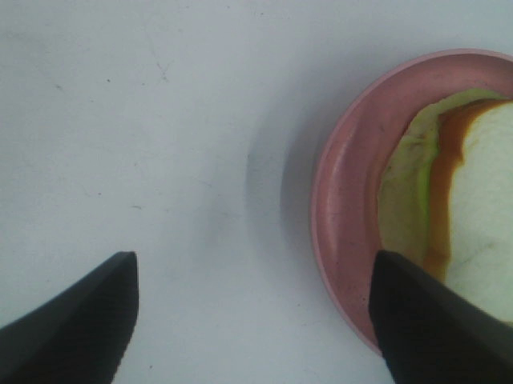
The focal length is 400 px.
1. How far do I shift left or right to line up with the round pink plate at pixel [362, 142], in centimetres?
7.4 centimetres right to line up with the round pink plate at pixel [362, 142].
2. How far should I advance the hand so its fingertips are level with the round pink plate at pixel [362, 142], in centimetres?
Around 15.4 centimetres to go.
